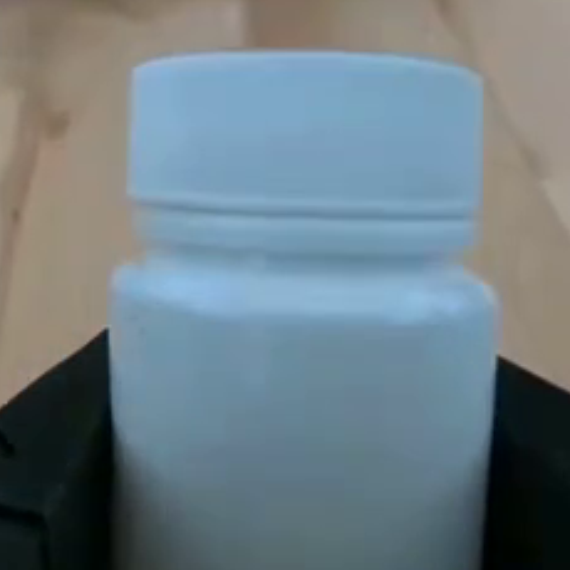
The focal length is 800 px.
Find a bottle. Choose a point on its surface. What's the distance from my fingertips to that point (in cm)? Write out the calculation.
Where the fingertips would meet: pixel (266, 357), depth ≈ 10.9 cm
Bottle: pixel (303, 318), depth ≈ 6.8 cm
Ahead = object depth - fingertip depth = 6.8 - 10.9 = -4.1 cm
Right of the fingertips ≈ -0.1 cm
Down from the fingertips ≈ -1.0 cm
Straight-line distance = √(ahead² + right² + down²) = √((-4.1)² + (-0.1)² + (-1.0)²) = 4.2 cm
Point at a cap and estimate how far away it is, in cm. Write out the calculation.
Pixel: (276, 132)
Edge pixels: (132, 127), (482, 140)
Apparent span = √((482 - 132)² + (140 - 127)²) = 350 px
True span ≈ 3.4 cm
Distance = focal length · true span / apparent span = 800 · 3.4 / 350 = 7.8 cm
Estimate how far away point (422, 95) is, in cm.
7.2
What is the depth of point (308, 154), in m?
0.07
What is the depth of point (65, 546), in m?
0.07
